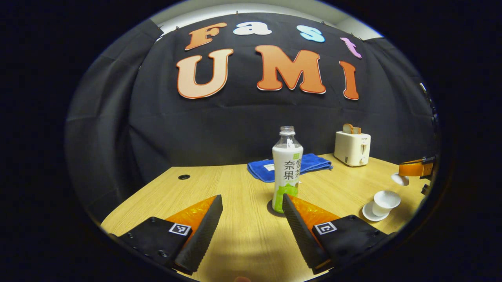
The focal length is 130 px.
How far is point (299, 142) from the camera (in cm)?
61.4
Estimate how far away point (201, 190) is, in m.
0.375
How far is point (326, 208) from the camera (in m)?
0.218
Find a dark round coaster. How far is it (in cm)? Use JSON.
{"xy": [272, 212], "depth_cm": 25.8}
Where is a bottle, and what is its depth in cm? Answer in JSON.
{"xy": [288, 149], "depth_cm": 22.2}
